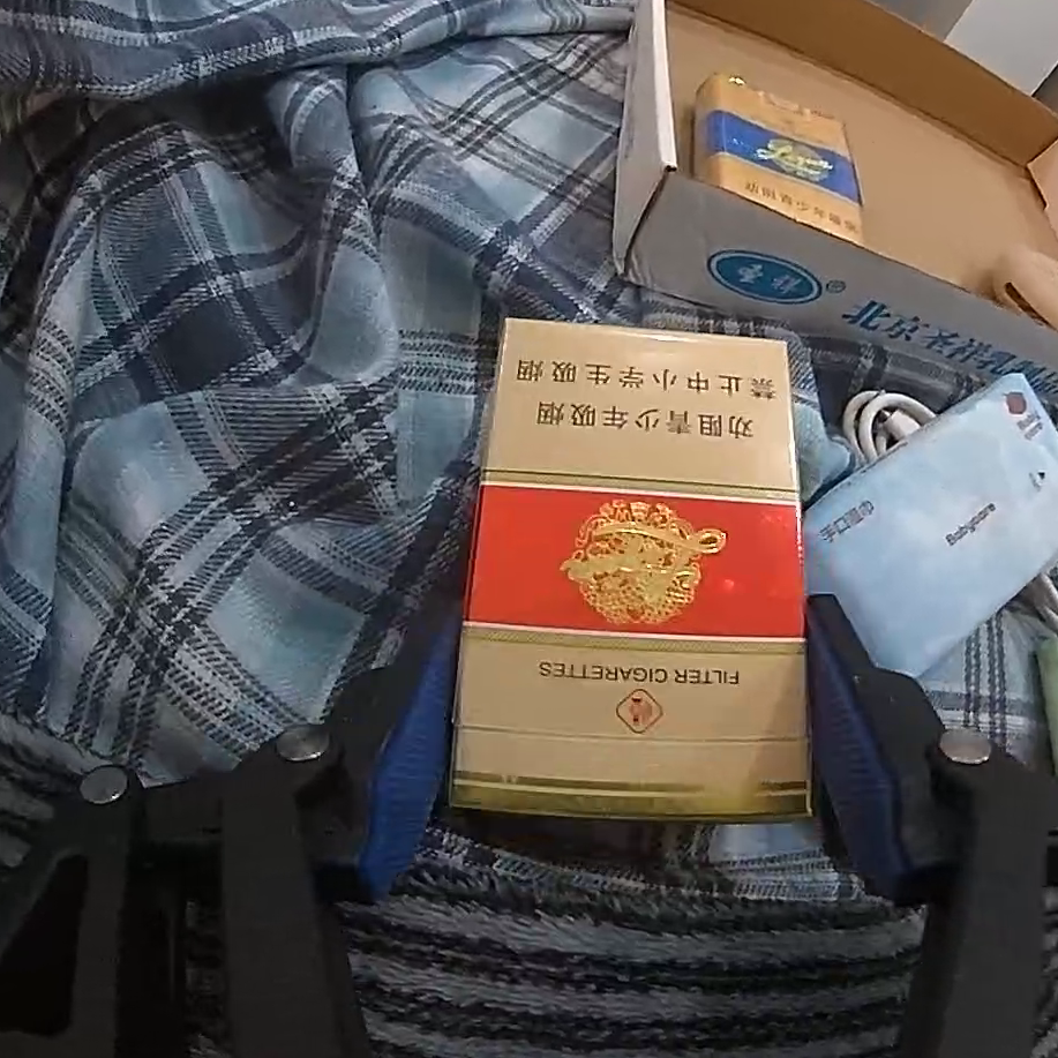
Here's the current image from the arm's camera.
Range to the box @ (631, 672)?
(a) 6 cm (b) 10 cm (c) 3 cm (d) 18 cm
(b)
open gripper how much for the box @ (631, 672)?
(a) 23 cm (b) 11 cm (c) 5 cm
(c)
